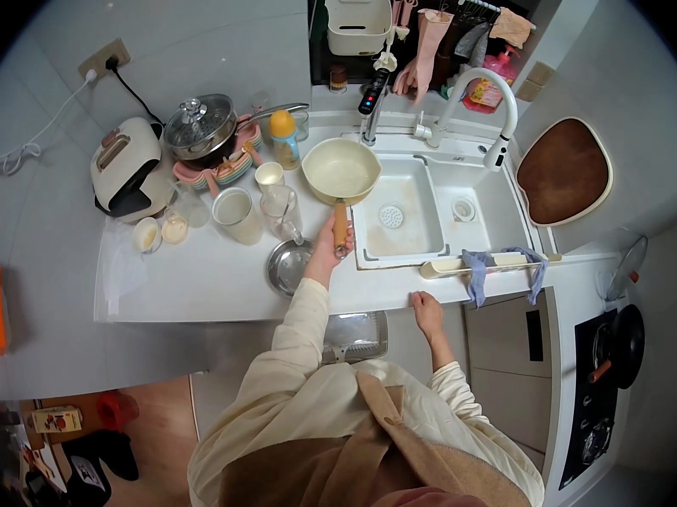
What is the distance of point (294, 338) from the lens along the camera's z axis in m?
0.397

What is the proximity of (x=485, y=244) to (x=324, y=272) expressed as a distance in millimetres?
694

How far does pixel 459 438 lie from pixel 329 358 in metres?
0.480

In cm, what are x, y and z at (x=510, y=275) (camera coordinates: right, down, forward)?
(50.5, 5.7, 64.4)

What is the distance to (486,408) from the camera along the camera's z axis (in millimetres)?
1162

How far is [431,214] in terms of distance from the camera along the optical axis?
0.799 metres

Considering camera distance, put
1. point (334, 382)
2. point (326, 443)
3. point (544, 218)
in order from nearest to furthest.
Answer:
point (326, 443)
point (334, 382)
point (544, 218)

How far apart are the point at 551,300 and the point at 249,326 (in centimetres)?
147.3

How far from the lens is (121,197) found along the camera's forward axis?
1.562 ft

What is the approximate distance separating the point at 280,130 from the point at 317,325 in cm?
43.7

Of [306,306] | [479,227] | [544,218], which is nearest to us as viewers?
[306,306]

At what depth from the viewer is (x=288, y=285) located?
1.964ft

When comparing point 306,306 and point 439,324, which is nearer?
point 306,306

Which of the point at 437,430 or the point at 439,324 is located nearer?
the point at 437,430

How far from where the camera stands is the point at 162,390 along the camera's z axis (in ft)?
3.477

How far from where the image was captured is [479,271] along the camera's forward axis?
56.4 centimetres

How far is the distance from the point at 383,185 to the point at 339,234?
0.378m

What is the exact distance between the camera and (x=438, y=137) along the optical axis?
28.15 inches

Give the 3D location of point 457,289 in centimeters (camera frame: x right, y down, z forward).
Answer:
(30.5, 8.9, 61.7)

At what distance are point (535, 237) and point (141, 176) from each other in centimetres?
116.1

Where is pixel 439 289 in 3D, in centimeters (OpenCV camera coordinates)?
(25.4, 8.7, 61.3)

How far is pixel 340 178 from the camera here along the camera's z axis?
693 mm

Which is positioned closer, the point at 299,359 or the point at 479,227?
the point at 299,359
